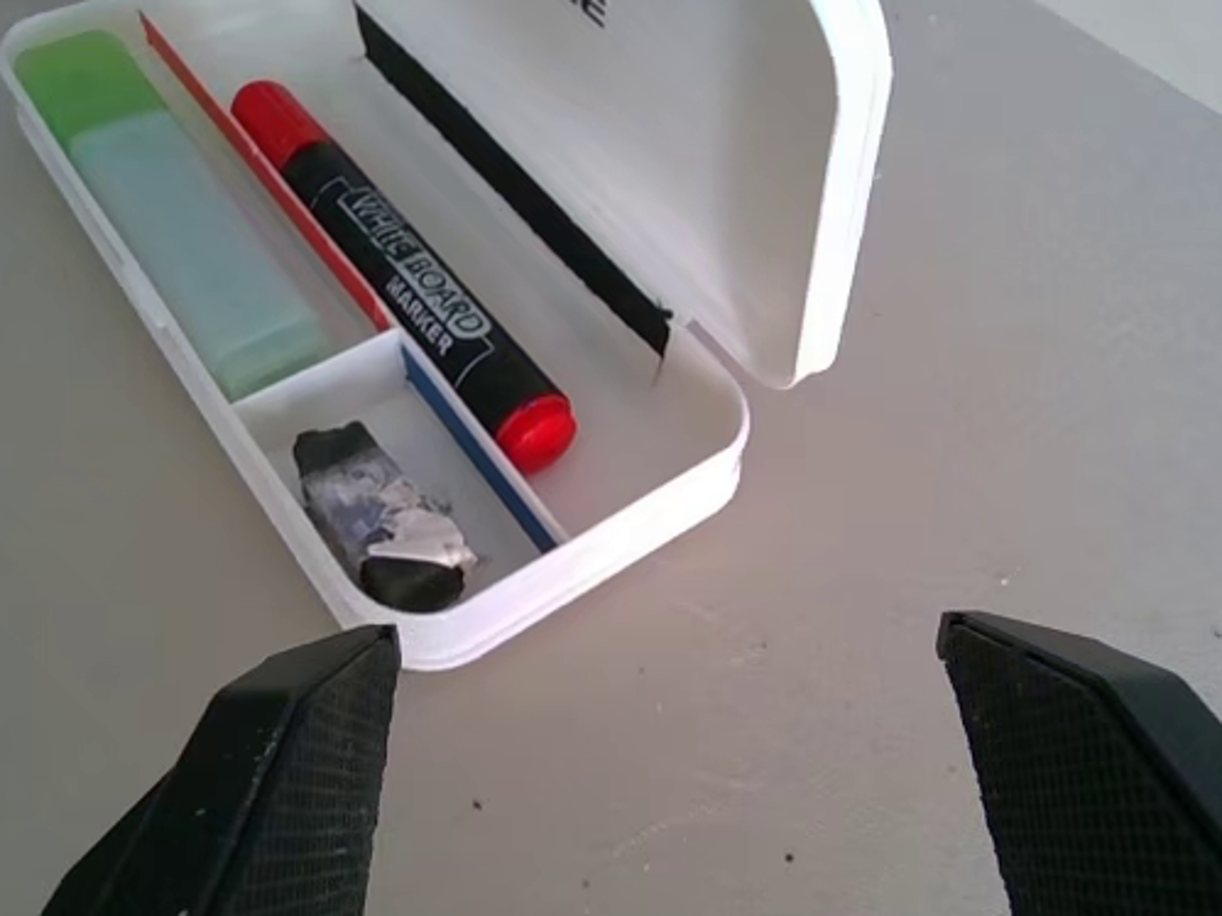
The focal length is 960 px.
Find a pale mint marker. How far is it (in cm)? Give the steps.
Pixel: (253, 326)
Endpoints: (123, 238), (215, 176)
Apparent size = √((215 − 123)² + (238 − 176)²) = 111 px
Physical size ≈ 2.5 cm
Distance from the camera = focal length × physical size ÷ apparent size = 960 × 2.5 ÷ 111 = 21.6 cm
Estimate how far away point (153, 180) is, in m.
0.214
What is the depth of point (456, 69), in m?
0.227
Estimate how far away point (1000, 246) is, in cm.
24.3
